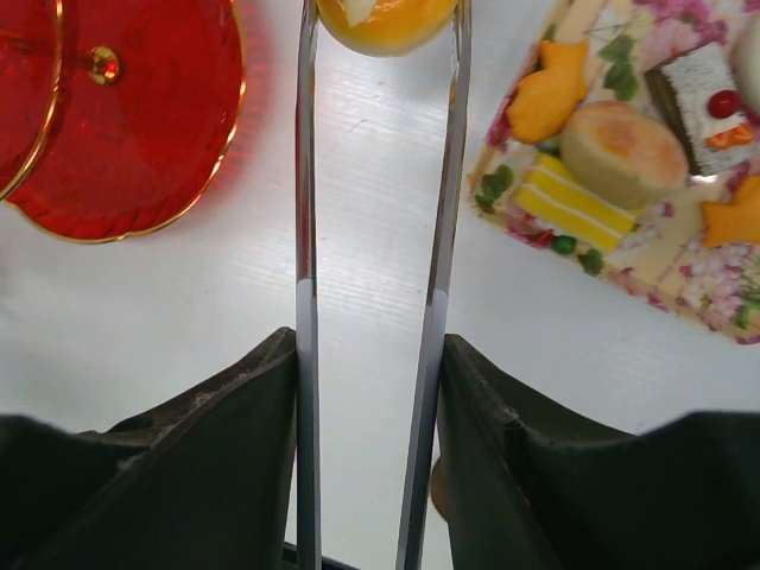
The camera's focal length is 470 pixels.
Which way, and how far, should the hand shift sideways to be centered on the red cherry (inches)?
6.8 inches right
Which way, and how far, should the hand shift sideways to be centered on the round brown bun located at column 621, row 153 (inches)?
4.8 inches right
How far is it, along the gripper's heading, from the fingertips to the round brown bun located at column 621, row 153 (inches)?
approximately 4.5 inches
